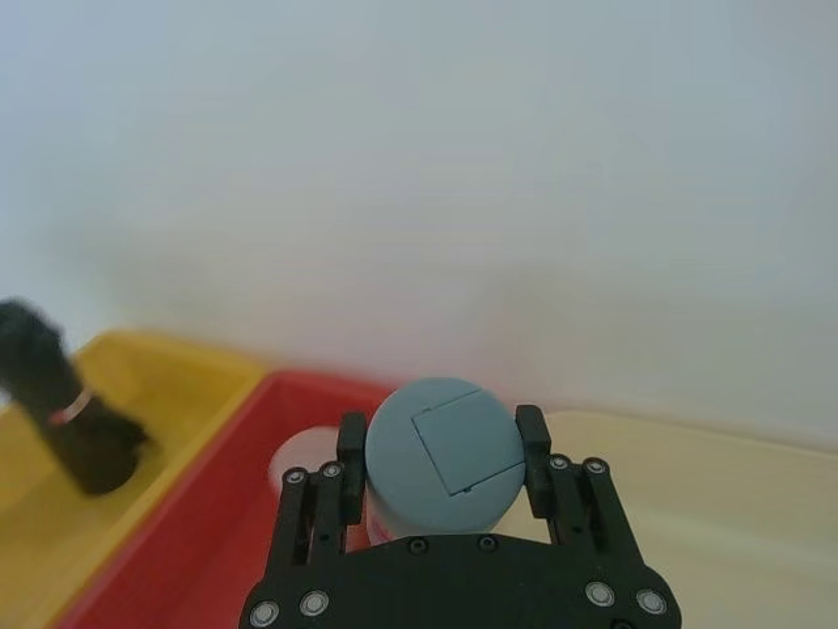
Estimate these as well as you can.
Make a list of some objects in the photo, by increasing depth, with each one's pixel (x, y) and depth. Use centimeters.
pink round object: [310, 448]; 31.3 cm
red bin: [195, 561]; 33.0 cm
black bottle: [96, 444]; 37.0 cm
yellow bin: [54, 537]; 37.1 cm

